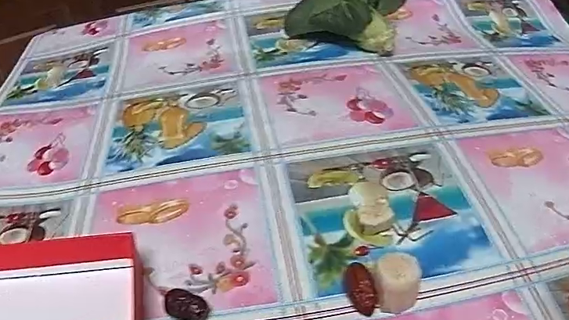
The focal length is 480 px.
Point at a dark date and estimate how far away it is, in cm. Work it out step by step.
Location: (185, 303)
Endpoints: (163, 298), (209, 314)
Apparent size = √((209 − 163)² + (314 − 298)²) = 49 px
Actual size ≈ 2.7 cm
Distance = focal length × actual size ÷ apparent size = 480 × 2.7 ÷ 49 = 26.4 cm
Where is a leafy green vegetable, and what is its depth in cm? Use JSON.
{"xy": [344, 5], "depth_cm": 47.3}
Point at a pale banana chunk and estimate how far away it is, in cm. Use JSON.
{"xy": [397, 281], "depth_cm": 23.9}
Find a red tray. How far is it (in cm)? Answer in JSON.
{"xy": [35, 257], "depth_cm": 29.5}
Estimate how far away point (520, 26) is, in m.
0.513
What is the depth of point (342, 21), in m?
0.476
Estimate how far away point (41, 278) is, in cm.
30.0
